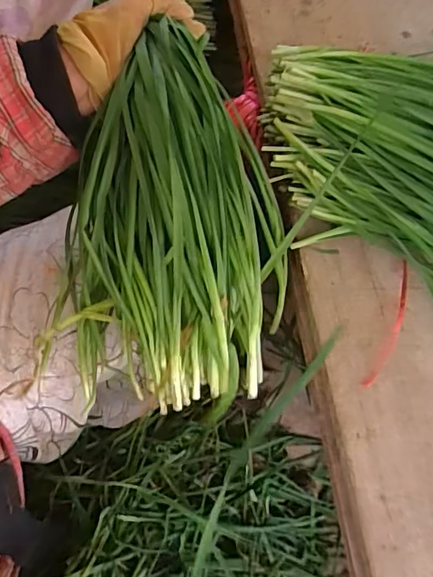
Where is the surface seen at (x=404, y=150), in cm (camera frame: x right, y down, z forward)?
(14.5, -11.4, 39.8)

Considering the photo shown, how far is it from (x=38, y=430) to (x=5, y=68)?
0.287 meters

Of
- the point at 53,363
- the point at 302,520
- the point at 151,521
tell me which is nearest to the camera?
the point at 53,363

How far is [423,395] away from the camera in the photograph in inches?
15.66

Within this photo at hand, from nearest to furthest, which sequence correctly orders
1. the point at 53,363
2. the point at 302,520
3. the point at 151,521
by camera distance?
the point at 53,363, the point at 151,521, the point at 302,520

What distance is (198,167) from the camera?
1.009ft

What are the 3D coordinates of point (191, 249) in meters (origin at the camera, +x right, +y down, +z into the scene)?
(-0.018, -0.027, 0.304)

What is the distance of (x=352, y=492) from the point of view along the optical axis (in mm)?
366

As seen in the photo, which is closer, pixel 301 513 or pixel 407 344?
pixel 407 344

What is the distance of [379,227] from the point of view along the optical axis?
1.396 feet

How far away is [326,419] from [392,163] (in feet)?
0.679

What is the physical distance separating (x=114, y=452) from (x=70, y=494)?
7.3cm

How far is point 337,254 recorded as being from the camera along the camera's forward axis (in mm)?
428

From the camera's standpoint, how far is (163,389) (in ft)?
1.024

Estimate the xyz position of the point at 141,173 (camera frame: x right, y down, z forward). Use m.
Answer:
(-0.048, -0.073, 0.289)

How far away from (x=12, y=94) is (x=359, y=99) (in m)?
0.262

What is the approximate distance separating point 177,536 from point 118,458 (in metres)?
0.111

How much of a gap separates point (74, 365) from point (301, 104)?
0.282 metres

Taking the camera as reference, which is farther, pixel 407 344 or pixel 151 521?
pixel 151 521

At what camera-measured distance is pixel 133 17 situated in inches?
11.74

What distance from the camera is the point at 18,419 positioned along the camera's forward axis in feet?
1.219

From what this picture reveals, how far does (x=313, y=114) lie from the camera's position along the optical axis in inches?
15.32
